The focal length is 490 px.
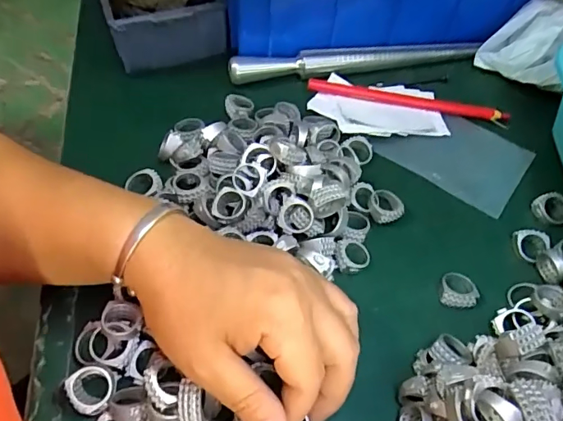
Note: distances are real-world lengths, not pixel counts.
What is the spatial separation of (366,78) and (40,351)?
323 mm

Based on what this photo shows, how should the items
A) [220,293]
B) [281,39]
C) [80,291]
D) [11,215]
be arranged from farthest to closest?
[281,39], [80,291], [11,215], [220,293]

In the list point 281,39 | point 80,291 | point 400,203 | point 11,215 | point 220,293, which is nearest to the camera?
point 220,293

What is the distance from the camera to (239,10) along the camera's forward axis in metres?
0.385

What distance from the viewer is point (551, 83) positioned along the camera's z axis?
1.321ft

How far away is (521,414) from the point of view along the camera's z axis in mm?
204

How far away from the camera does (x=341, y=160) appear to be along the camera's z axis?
0.347 metres

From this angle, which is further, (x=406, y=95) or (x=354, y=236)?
(x=406, y=95)

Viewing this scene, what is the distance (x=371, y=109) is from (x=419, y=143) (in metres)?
0.048

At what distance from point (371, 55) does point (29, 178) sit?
0.945ft

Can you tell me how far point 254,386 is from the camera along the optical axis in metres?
0.227

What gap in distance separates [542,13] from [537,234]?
0.197 meters

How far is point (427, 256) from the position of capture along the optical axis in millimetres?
330

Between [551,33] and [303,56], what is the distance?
0.654 ft

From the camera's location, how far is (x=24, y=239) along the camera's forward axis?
9.62 inches

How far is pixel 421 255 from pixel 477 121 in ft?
0.470

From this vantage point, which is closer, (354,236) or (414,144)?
(354,236)

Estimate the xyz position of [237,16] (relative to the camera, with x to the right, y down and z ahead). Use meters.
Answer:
(-0.035, -0.155, 0.394)

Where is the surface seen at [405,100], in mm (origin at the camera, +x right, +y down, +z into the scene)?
(102, -90, 404)

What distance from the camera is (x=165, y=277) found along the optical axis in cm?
22.1

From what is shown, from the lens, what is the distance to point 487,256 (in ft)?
1.080

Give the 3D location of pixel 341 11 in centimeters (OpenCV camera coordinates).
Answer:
(5.0, -16.3, 40.6)

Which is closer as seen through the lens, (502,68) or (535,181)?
(535,181)
